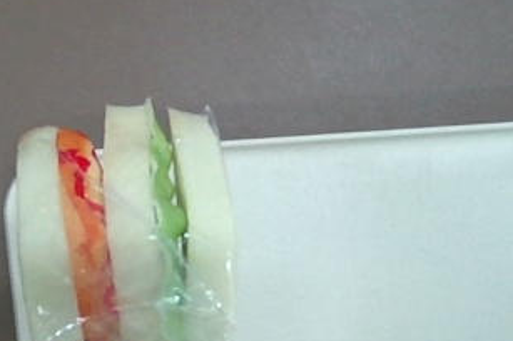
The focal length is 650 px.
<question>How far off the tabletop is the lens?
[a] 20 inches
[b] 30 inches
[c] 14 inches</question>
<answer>c</answer>
